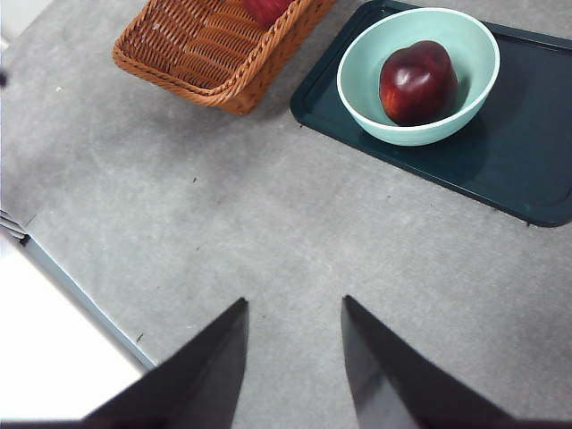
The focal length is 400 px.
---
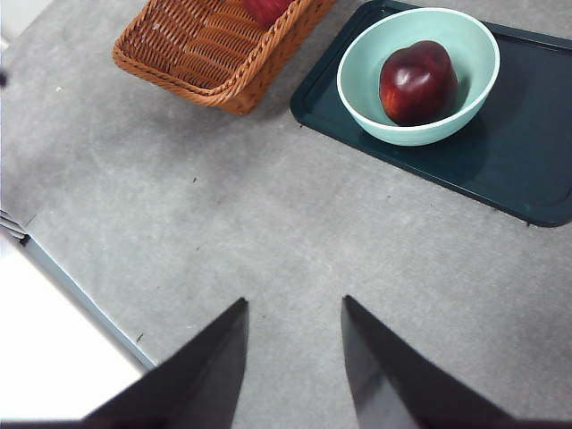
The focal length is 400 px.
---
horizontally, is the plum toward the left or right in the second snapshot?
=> right
